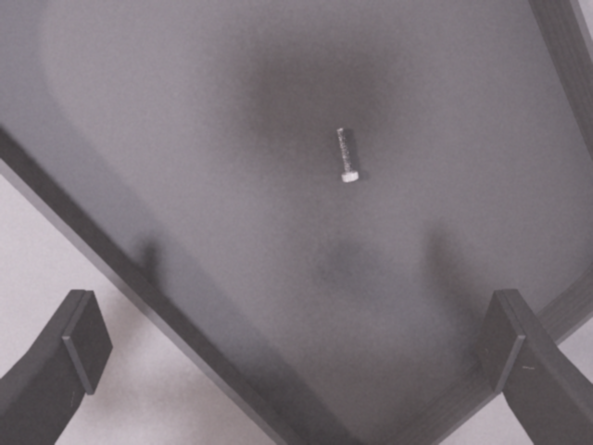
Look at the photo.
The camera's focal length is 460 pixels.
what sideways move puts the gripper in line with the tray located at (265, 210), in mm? Left: 13 millimetres.
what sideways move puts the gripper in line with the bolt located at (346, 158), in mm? Right: 23 millimetres.
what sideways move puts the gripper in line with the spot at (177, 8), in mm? Left: 44 millimetres.
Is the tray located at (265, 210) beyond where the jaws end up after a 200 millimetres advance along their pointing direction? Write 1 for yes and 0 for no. 0
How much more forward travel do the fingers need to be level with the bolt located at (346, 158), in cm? 9.2 centimetres.
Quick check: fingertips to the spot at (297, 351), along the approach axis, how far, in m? 0.059 metres.
